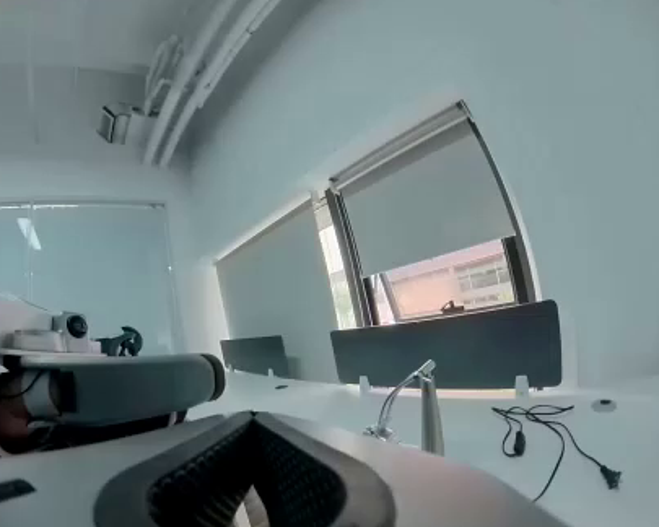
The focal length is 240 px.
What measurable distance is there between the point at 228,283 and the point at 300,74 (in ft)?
5.26

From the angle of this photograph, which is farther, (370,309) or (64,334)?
(370,309)

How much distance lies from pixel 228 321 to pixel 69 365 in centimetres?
210.9

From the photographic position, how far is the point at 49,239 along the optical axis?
1112mm

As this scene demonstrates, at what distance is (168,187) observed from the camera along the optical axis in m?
1.98

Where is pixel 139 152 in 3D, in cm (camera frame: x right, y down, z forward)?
(-172.2, -114.9, 181.0)

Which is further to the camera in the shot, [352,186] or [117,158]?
[117,158]

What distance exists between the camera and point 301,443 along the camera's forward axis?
0.243 ft

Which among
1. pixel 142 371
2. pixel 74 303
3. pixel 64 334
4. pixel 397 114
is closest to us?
pixel 142 371

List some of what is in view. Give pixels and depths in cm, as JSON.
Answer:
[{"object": "lamp", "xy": [430, 418], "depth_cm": 34.6}]

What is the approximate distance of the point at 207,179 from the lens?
1.90 meters

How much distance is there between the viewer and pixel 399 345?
85.3cm

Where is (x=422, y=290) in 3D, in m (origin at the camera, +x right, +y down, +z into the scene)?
(0.522, 0.141, 1.393)

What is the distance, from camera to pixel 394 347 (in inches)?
34.03

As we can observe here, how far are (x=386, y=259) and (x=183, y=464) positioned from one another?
1.16 m

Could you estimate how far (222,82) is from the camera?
5.679 feet

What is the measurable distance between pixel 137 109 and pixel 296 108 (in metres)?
1.56

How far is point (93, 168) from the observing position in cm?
146.2
